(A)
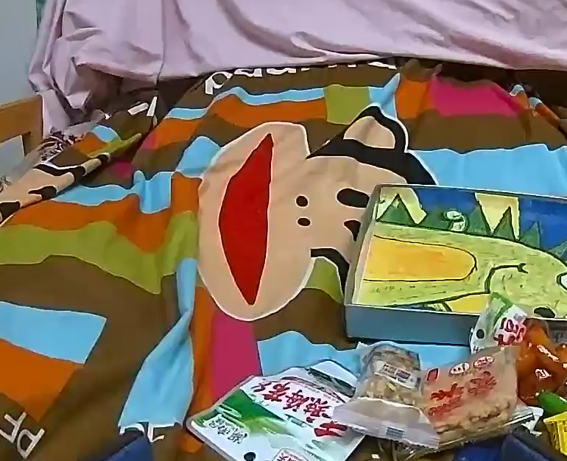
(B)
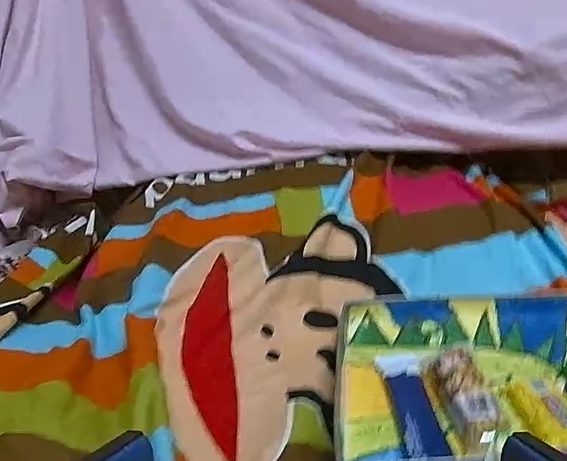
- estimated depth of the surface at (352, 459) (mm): 431
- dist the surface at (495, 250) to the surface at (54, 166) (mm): 667
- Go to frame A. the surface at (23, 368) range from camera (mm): 323
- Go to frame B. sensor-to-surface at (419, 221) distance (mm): 699
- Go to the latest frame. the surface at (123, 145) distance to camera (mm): 878
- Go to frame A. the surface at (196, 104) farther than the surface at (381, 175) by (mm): 112
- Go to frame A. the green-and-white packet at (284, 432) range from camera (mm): 318
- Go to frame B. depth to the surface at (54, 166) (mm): 817
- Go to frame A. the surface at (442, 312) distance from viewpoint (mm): 432
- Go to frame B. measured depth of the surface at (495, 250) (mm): 666
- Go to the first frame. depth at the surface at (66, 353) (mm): 356
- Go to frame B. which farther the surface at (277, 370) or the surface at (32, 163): surface at (32, 163)
